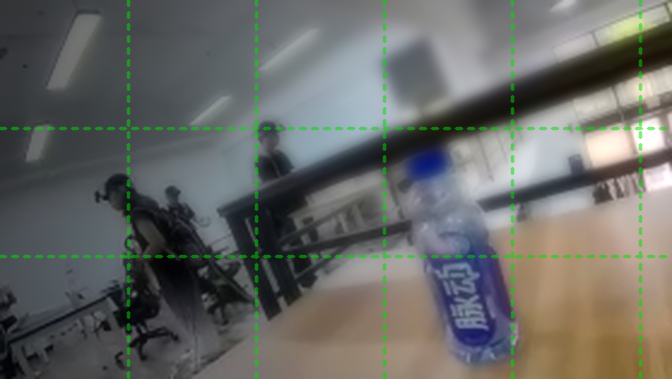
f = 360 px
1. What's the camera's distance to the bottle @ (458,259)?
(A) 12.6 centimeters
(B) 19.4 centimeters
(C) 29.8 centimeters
C
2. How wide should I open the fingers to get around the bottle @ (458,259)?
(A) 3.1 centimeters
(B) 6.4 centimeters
B
